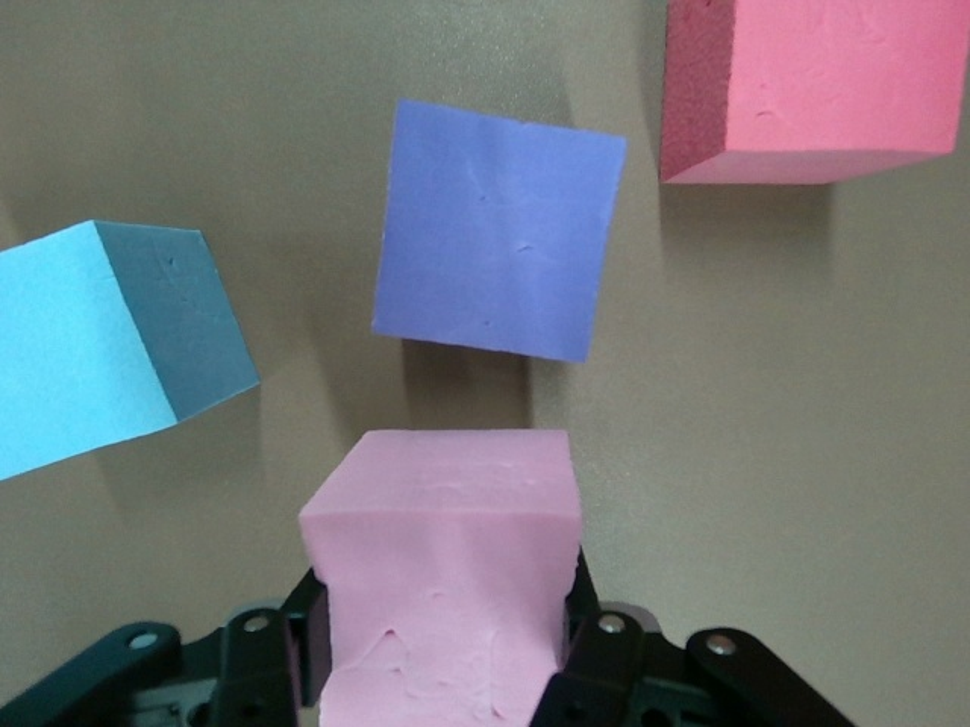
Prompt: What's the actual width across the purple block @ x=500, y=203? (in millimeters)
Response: 57 mm

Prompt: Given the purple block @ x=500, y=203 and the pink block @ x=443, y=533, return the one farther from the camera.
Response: the purple block

